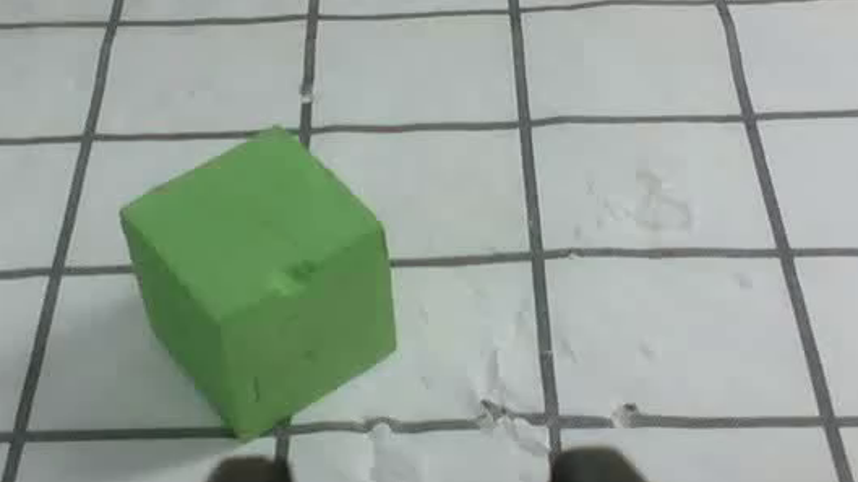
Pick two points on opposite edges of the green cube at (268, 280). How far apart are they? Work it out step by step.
Real span: about 4.8 cm
Endpoints: (195, 167), (338, 387)
Apparent span = sqrt((338 - 195)^2 + (387 - 167)^2) = 262 px
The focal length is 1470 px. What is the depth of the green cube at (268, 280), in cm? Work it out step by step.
Distance from the camera = focal length * real span / apparent span = 1470 * 4.8 / 262 = 26.9 cm
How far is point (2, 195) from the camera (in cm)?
31.8
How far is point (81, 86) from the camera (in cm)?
34.4
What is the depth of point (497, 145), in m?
0.319
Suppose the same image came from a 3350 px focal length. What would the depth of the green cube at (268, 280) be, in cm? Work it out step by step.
Distance from the camera = focal length * real span / apparent span = 3350 * 4.8 / 262 = 61.4 cm
